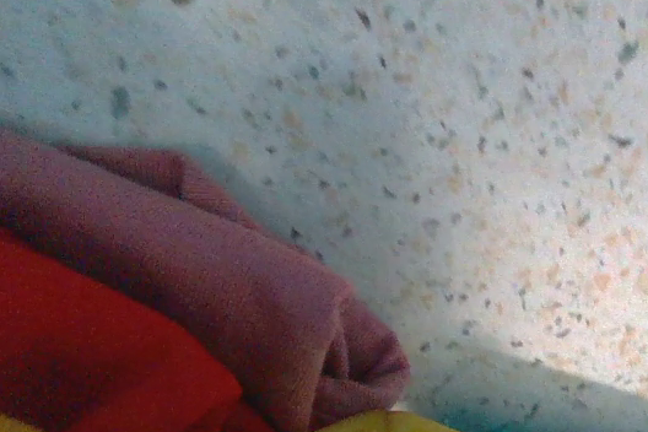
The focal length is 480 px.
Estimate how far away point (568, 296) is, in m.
0.105
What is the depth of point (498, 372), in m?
0.109
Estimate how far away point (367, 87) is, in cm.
8.9
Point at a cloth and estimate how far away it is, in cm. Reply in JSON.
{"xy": [133, 217], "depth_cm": 7.6}
